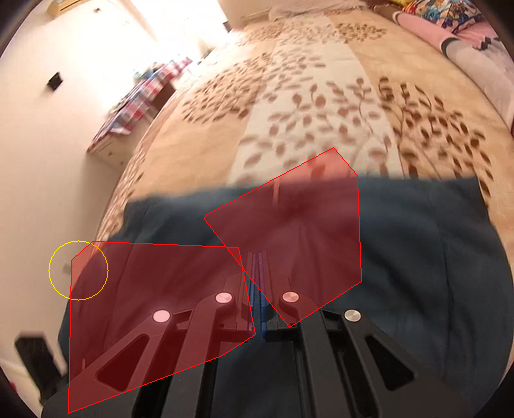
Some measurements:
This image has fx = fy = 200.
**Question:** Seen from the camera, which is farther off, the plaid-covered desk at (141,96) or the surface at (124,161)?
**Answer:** surface at (124,161)

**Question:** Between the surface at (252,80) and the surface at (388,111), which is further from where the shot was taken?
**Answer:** surface at (252,80)

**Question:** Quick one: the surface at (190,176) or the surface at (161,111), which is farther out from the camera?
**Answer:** surface at (161,111)

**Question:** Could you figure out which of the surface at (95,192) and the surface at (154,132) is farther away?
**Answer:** surface at (95,192)

